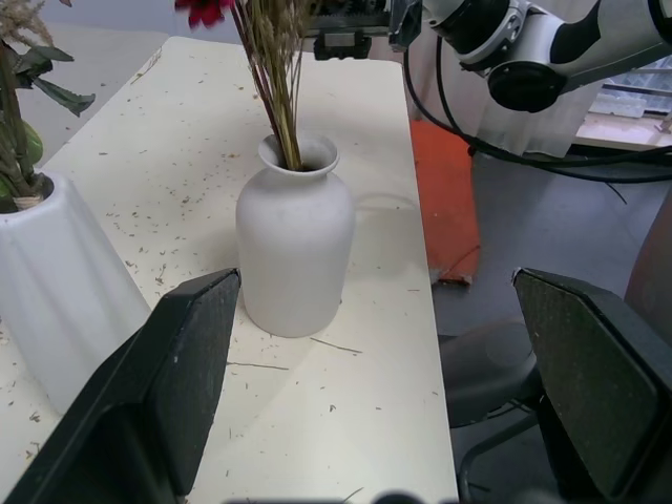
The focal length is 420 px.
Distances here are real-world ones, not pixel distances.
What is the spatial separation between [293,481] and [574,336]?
0.679 ft

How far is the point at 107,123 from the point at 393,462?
18.82 inches

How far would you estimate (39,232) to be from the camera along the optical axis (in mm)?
175

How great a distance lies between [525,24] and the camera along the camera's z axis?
0.34 m

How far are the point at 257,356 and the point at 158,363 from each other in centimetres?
23.3

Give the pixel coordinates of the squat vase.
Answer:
[293,252]

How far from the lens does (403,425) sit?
0.26 metres

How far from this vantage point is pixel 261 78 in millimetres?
206

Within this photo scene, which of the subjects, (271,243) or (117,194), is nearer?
(271,243)

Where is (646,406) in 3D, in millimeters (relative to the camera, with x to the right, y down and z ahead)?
(46, 23, 61)

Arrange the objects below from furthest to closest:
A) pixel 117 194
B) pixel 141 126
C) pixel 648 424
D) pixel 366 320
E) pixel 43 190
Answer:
pixel 141 126
pixel 117 194
pixel 366 320
pixel 43 190
pixel 648 424

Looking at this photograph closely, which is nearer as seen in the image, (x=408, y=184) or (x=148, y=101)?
(x=408, y=184)

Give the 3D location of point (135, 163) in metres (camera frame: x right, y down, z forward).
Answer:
(-0.211, -0.096, 0.431)

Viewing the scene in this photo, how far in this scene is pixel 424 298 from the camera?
0.33m

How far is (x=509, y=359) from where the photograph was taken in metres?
0.44

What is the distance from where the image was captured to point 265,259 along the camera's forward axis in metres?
0.25

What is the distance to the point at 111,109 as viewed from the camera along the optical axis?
0.51 meters

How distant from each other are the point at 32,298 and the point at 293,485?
168 mm
